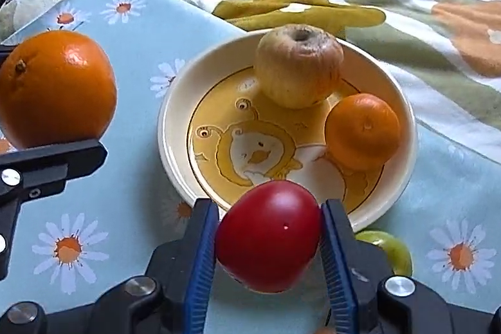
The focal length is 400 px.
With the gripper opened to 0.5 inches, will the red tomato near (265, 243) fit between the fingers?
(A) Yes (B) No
B

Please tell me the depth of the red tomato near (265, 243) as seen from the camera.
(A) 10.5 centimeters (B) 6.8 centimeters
A

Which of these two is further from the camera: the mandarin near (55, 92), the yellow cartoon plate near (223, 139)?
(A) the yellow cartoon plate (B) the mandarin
A

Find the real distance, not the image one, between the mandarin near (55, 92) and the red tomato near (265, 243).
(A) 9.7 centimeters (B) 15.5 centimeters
A

